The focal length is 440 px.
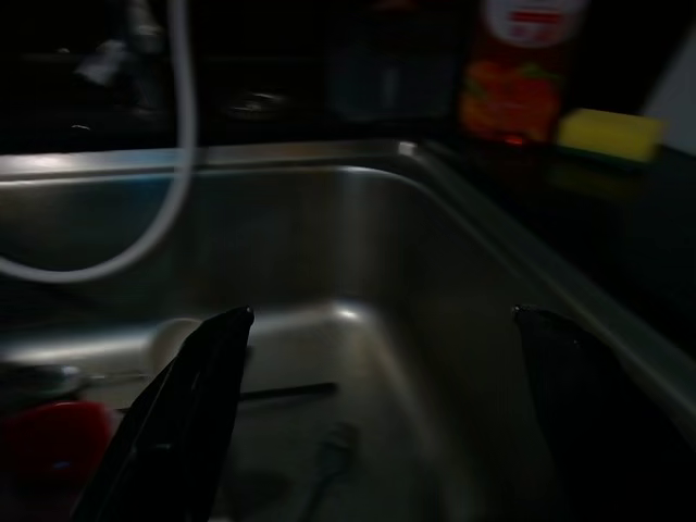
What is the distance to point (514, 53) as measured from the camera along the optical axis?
1.223 ft

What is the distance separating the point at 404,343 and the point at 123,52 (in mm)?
361

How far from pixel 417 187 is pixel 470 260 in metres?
0.100

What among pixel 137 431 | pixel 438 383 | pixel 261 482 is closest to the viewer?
pixel 137 431

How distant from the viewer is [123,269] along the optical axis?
0.430 m

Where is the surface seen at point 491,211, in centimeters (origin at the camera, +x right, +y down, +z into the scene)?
(10.6, -3.0, 33.4)

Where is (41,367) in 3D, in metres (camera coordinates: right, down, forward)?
(-0.296, 0.111, 0.422)

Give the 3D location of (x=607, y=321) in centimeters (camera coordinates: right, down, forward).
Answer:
(13.3, 3.6, 22.9)

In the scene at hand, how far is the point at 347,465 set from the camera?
36.9cm

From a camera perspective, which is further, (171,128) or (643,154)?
(171,128)

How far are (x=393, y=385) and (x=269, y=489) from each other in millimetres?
143

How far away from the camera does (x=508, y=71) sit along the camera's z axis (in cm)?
38.0

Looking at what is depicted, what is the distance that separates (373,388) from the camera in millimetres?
428

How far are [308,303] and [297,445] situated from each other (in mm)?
160

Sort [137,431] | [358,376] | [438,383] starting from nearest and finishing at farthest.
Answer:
[137,431] → [438,383] → [358,376]

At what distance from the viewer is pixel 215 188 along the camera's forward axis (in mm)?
417

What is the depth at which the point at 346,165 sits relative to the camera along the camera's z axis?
43.7 cm

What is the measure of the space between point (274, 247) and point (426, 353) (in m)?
0.187

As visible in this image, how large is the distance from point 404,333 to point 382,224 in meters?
0.113

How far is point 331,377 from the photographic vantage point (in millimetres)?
441

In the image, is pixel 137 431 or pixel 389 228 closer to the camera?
pixel 137 431

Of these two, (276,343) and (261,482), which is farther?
(276,343)

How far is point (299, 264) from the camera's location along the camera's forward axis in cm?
47.8
